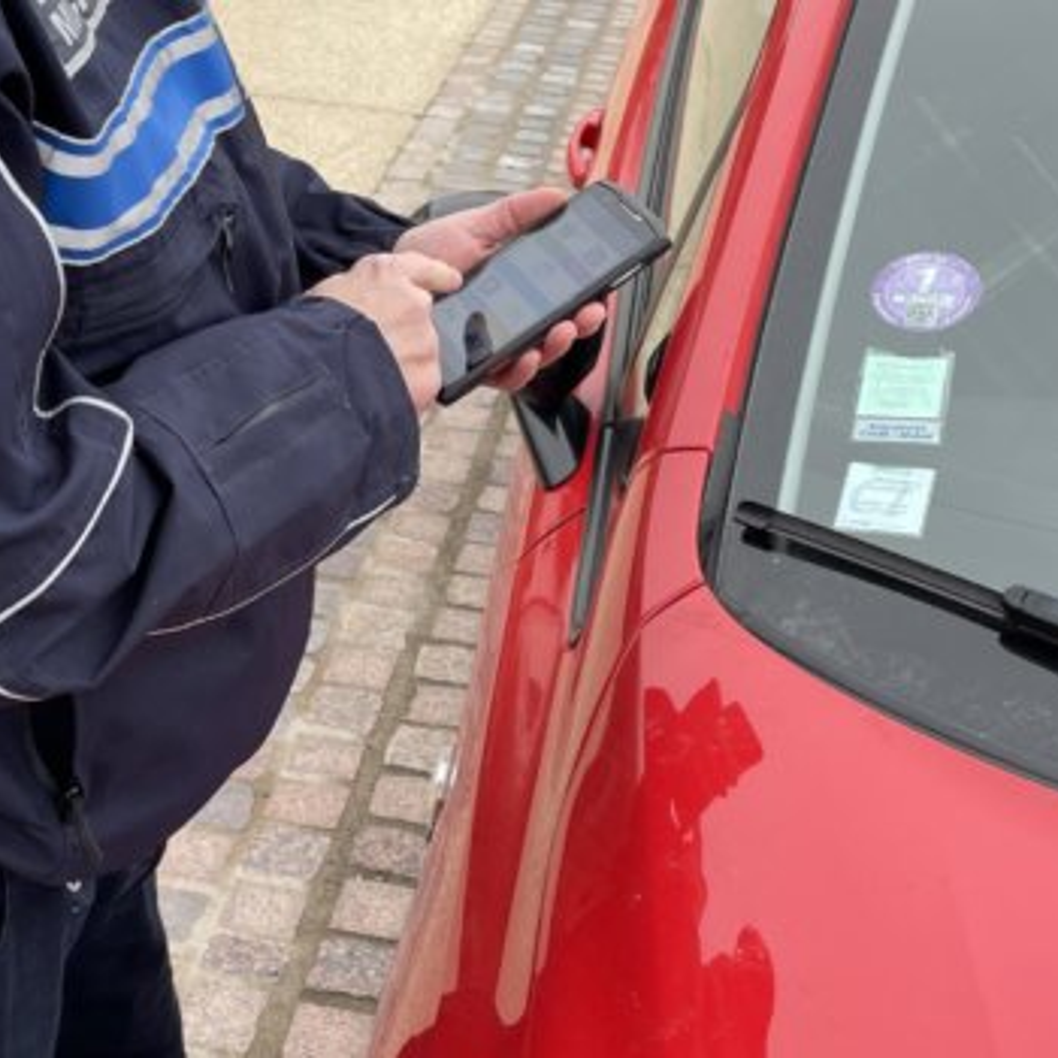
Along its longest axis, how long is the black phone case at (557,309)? 15 cm
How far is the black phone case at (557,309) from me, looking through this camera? 149 cm
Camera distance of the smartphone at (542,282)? 150 cm
